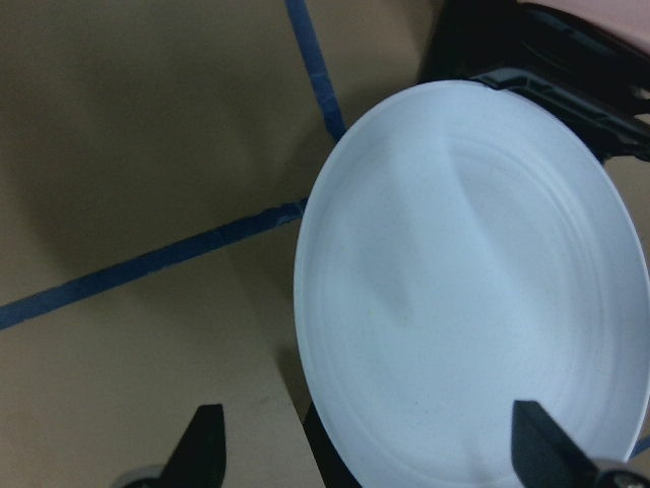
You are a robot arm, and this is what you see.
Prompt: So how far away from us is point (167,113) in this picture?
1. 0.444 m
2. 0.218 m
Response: 2

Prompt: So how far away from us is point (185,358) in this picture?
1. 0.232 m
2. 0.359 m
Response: 1

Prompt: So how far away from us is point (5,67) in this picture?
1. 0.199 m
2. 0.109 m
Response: 1

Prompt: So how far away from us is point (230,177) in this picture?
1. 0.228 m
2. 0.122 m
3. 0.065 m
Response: 1

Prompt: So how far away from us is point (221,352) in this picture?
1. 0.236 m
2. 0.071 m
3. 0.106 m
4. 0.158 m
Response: 1

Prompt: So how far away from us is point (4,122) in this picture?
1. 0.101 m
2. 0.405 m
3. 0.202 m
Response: 3

